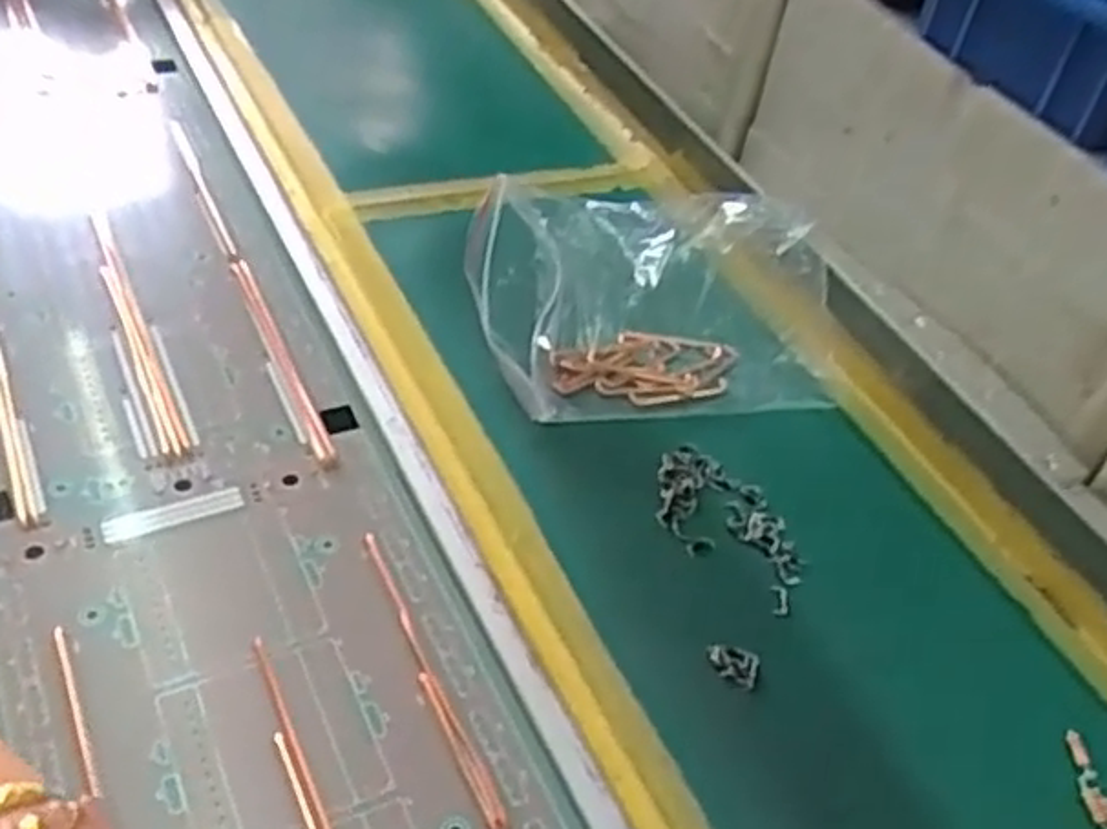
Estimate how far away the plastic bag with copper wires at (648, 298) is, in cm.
46.1
